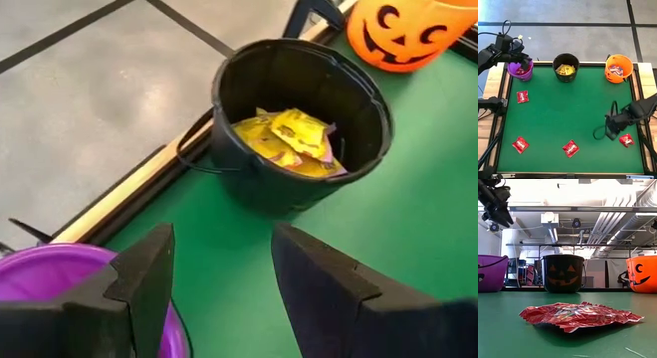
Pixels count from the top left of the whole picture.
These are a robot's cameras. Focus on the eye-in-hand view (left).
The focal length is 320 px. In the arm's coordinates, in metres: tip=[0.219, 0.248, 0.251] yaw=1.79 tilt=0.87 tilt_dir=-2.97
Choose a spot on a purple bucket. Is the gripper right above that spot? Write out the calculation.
Purple bucket: pixel (26, 283)
Going straight down, the gripper lands at: (196, 322)
Gap right in the picture ≈ -0.131 m
Gap up in the picture ≈ 0.014 m
Picture right, in the arm's axes = (cos(yaw), sin(yaw)) = (cos(1.79), sin(1.79)) = (-0.217, 0.976)
Picture up, in the arm's axes = (-sin(yaw), cos(yaw)) = (-0.976, -0.217)
Move = gap right × picture right + gap up × picture up = -0.131 × (-0.217, 0.976) + 0.014 × (-0.976, -0.217) = (0.015, -0.131) m
Goal = tip + move = (0.219, 0.248) + (0.015, -0.131) = (0.234, 0.117) m
Distance to move = √(0.015² + (-0.131)²) = 0.132 m
Lined up (within 0.02 m)? 0.132 ≥ 0.02, so no
